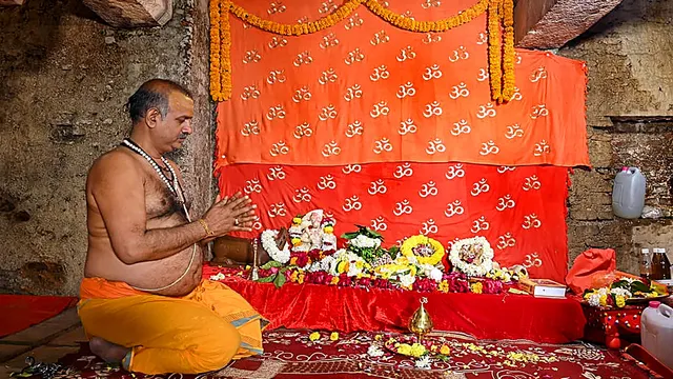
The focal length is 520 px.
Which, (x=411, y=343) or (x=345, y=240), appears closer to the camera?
(x=411, y=343)

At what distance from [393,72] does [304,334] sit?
2.61 m

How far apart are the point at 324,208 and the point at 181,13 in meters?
2.30

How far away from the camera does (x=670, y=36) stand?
504cm

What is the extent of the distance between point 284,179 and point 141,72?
5.57 ft

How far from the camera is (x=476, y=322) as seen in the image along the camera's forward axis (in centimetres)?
404

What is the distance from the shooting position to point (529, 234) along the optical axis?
4996 mm

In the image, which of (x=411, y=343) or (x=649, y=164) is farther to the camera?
(x=649, y=164)

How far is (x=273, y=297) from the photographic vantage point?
14.0 feet

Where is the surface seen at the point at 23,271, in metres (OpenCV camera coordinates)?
(-3.01, 0.78, 5.00)

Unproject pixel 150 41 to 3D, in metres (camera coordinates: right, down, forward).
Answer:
(-1.74, -1.39, 4.89)

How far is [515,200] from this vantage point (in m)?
5.04

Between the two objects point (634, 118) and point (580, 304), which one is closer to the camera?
point (580, 304)

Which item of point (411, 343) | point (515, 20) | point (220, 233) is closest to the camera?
point (220, 233)

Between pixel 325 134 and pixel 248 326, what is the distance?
2295 mm

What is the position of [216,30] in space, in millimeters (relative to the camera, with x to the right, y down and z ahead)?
(-1223, -1618, 5289)

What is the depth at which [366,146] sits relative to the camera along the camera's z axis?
5098 millimetres

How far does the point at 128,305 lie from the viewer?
9.41ft

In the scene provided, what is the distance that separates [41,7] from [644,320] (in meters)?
5.80

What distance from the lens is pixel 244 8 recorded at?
209 inches

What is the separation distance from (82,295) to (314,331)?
1.80 metres

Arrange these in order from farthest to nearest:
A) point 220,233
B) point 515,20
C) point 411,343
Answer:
point 515,20 → point 411,343 → point 220,233

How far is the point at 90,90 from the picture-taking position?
496cm
